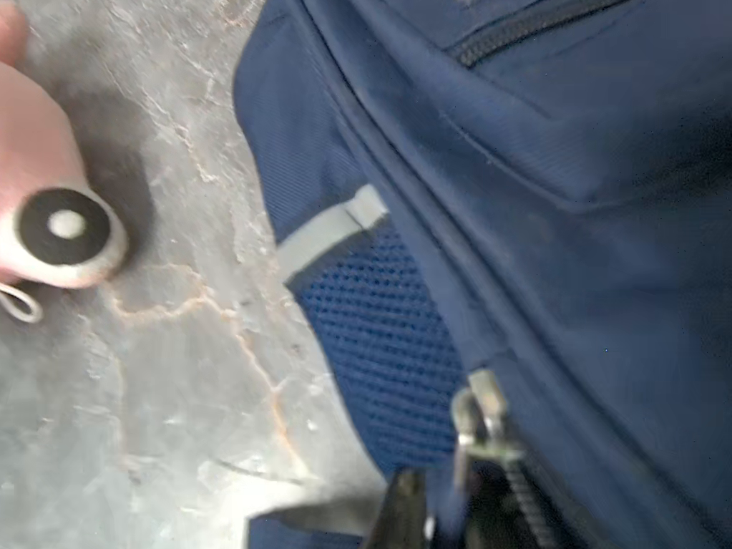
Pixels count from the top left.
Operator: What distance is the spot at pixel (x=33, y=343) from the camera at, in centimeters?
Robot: Approximately 23.1 cm
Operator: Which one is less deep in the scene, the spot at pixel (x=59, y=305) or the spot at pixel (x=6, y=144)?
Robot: The spot at pixel (x=6, y=144)
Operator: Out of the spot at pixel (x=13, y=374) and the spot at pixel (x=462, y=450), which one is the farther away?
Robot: The spot at pixel (x=13, y=374)
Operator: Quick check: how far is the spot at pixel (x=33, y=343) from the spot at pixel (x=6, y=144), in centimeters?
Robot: Approximately 7.8 cm
